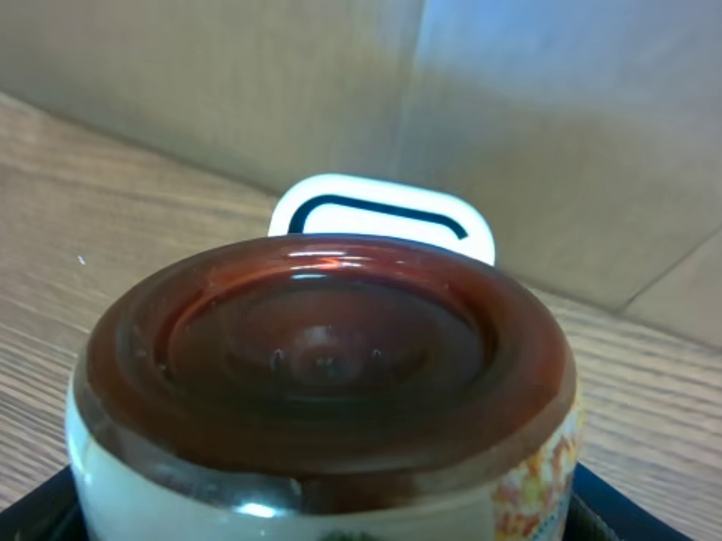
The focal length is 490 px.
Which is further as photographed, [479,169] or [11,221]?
[11,221]

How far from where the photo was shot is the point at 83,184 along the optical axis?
0.292 m

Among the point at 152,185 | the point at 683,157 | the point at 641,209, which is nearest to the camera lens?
the point at 683,157

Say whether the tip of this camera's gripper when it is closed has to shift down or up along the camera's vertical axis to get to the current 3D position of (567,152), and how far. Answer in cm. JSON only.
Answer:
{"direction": "up", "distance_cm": 8.4}

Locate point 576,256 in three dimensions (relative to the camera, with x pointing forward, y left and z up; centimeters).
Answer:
(25.2, -10.8, 0.7)

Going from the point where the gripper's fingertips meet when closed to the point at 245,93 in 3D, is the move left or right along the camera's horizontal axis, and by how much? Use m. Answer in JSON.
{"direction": "left", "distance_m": 0.054}

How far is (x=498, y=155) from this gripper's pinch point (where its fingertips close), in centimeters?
16.8

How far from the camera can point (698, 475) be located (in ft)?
0.778

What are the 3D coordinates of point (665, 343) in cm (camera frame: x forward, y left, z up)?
(26.9, -16.3, -3.9)

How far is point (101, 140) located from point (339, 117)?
0.175 metres

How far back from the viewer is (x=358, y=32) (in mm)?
200

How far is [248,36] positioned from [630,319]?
246mm

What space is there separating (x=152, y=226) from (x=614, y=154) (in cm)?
23.9

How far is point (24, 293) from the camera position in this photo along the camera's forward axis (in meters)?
0.254

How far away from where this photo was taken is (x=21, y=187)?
0.288 meters

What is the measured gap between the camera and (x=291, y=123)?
0.837 ft

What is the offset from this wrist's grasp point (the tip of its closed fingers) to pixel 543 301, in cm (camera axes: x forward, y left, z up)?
(18.2, -10.7, 1.7)

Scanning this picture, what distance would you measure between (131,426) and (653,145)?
20.3 centimetres

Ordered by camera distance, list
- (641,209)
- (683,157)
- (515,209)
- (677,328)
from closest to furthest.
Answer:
1. (683,157)
2. (641,209)
3. (515,209)
4. (677,328)

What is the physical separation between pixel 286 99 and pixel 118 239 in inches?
5.03

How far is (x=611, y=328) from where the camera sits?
27.1cm

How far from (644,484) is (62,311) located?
0.302 m

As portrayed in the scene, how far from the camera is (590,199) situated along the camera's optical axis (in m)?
0.222

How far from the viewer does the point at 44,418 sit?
0.224 meters

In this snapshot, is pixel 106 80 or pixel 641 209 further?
pixel 106 80

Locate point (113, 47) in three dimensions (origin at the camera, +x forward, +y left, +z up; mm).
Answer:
(259, 136, 123)

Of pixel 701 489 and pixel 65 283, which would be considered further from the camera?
pixel 65 283
